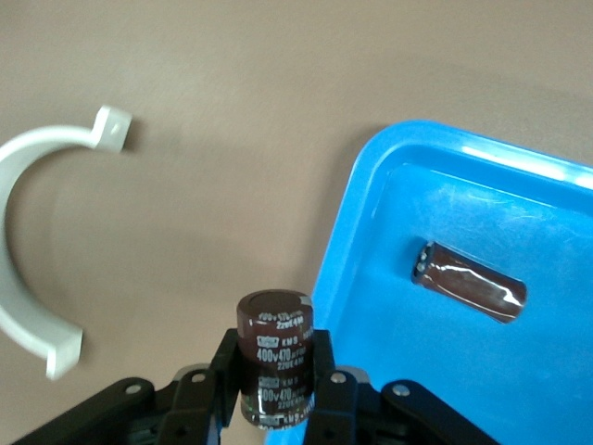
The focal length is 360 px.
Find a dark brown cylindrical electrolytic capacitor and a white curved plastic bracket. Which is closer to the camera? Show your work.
Dark brown cylindrical electrolytic capacitor: pixel (276, 358), depth ≈ 13.0 cm
White curved plastic bracket: pixel (7, 295), depth ≈ 27.0 cm
Compare the depths: 13.0 < 27.0
Answer: dark brown cylindrical electrolytic capacitor
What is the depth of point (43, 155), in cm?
26.2
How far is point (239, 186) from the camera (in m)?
0.249
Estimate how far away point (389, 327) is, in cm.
25.0
